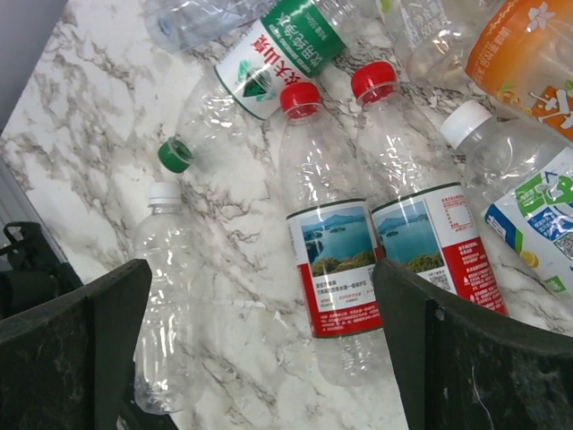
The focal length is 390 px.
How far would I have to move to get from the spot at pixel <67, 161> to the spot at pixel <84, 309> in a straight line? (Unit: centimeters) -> I'd say 46.5 centimeters.
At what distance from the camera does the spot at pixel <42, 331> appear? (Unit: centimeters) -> It's roughly 8.0 centimeters from the lens.
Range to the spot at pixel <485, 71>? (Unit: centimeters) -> Its depth is about 22.0 centimeters.
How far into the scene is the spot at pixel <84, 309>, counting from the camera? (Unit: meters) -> Its depth is about 0.097 meters.
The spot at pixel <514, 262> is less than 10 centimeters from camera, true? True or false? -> false
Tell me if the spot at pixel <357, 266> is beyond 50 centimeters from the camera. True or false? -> false
